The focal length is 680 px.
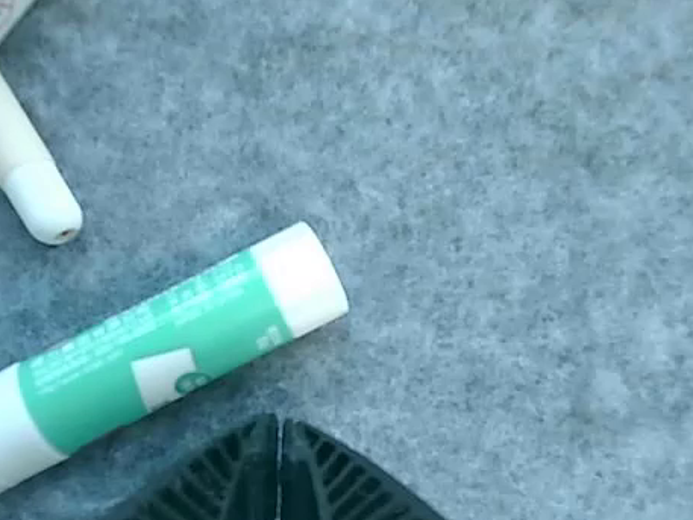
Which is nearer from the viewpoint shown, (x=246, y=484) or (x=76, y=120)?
(x=246, y=484)

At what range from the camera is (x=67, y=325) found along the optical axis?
139 mm

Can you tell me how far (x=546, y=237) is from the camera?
0.15m

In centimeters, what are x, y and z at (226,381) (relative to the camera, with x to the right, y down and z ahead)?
(-2.4, 2.5, 13.7)

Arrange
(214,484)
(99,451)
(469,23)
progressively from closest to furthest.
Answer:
(214,484) → (99,451) → (469,23)

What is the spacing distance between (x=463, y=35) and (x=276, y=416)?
0.09 meters

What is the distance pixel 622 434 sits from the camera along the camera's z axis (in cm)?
13.8

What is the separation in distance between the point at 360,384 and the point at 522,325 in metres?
0.04

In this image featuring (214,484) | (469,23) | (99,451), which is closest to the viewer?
(214,484)

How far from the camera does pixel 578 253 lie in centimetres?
14.5

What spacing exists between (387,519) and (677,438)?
7.3 cm

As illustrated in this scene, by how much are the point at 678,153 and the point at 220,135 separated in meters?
0.10

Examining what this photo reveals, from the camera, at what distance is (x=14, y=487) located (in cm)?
13.1

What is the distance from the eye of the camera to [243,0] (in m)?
0.15

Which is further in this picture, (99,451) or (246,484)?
(99,451)

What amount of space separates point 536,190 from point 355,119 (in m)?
0.04

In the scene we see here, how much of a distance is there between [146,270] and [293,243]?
1.37 inches

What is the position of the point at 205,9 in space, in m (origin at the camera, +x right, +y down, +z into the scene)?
(-0.031, -0.055, 0.154)

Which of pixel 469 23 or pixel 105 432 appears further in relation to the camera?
pixel 469 23

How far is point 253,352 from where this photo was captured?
12.6cm

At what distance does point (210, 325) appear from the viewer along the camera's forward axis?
0.400ft

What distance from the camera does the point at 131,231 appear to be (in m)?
0.14

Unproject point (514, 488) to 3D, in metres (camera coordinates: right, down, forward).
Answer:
(0.034, 0.046, 0.135)
